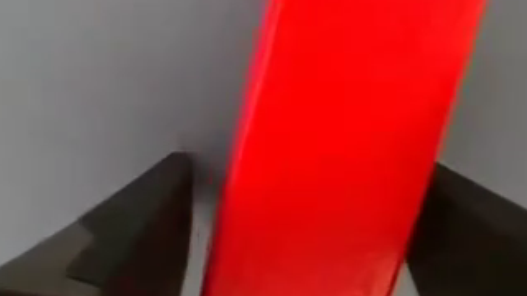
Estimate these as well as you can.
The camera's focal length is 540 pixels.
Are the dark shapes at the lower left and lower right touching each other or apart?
They are apart, with something between them.
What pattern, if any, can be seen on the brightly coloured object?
None, it looks plain
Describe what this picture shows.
A blurry close-up of a bright red block-like object in front of a plain grey background, with dark gripper-like parts on either side of it.
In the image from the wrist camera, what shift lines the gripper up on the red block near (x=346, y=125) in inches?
0.2 inches to the right, 0.9 inches up.
